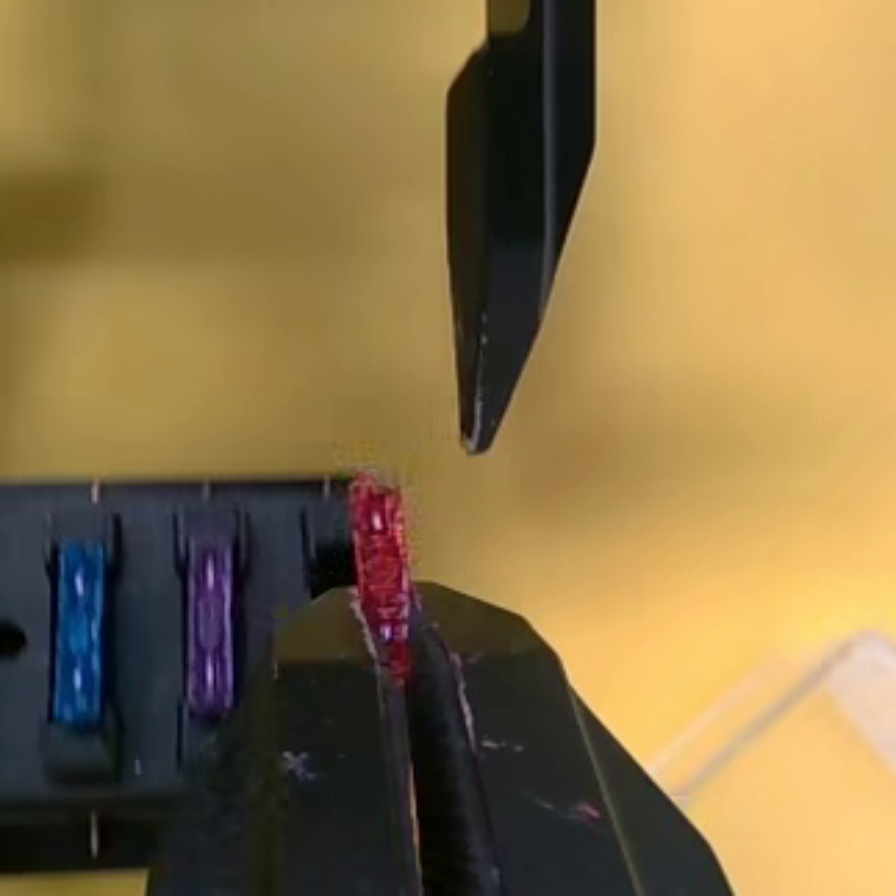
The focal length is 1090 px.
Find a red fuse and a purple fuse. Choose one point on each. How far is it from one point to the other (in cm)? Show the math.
Red fuse: pixel (378, 514), depth ≈ 10.2 cm
Purple fuse: pixel (212, 556), depth ≈ 12.2 cm
Offset in the image plane ≈ 1.8 cm
Depth offset = 12.2 − 10.2 = 2.0 cm
Distance = √(offset in the image plane² + depth offset²) = √(1.8² + 2.0²) = 2.7 cm
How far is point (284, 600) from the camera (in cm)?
12.4
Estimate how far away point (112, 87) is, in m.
0.171
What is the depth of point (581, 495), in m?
0.158
